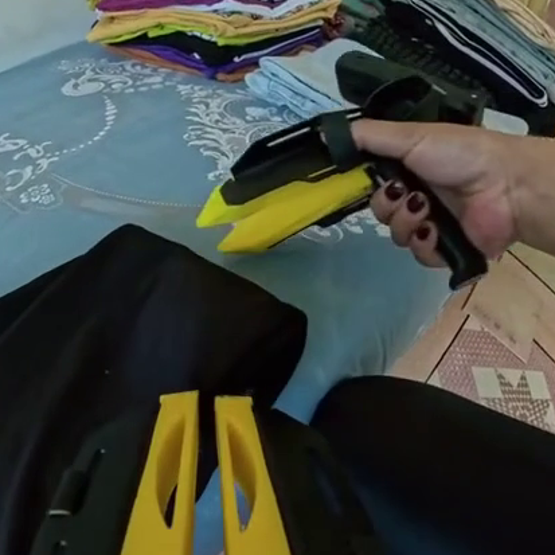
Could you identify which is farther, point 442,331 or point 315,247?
point 442,331

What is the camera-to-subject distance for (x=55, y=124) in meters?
0.51

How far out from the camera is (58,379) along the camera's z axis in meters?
0.22

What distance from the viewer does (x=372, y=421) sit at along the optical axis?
0.767 feet

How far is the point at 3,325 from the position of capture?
0.809 feet

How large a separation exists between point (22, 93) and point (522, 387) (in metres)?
1.42

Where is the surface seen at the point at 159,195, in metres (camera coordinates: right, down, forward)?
(-0.120, -0.092, 0.397)

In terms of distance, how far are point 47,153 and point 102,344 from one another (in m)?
0.35

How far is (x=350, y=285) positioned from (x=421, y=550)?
0.717ft

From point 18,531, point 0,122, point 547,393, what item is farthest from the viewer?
point 547,393

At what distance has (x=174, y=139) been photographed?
0.48m

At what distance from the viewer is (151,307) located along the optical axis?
265mm

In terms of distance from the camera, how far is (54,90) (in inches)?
23.62

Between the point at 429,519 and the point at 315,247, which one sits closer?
the point at 429,519

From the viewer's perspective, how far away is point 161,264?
291 millimetres

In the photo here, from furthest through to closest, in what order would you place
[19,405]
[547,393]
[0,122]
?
[547,393], [0,122], [19,405]

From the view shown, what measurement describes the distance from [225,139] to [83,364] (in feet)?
1.17

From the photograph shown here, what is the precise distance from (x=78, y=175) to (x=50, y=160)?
0.07 meters

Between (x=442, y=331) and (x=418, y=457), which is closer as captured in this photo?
(x=418, y=457)

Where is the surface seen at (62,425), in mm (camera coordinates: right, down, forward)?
(-137, 87, 202)

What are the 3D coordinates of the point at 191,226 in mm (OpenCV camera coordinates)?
(-80, -51, 367)

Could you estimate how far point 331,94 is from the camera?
0.51 metres

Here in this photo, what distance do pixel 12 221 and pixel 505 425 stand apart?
484 mm
